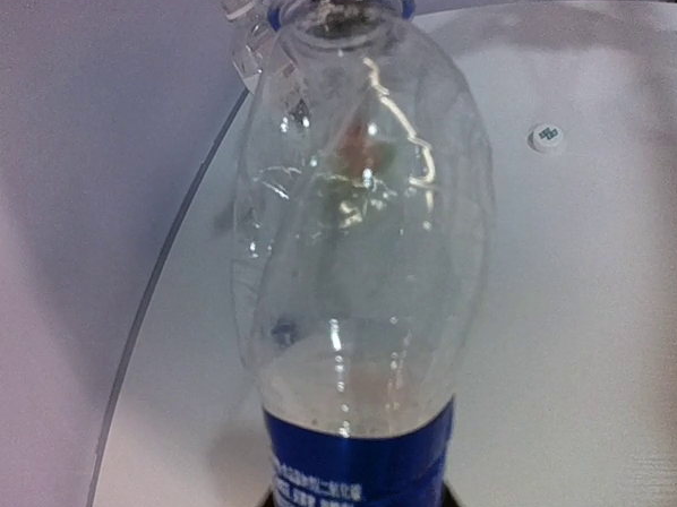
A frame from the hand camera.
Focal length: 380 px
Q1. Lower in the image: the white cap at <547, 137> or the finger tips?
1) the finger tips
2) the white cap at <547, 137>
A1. 1

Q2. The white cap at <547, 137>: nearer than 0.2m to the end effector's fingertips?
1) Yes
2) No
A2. 2

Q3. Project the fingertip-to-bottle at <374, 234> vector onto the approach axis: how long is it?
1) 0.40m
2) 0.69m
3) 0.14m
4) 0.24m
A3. 4

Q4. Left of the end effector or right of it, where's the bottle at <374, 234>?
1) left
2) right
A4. 2

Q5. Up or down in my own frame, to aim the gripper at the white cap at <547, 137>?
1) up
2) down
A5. 1

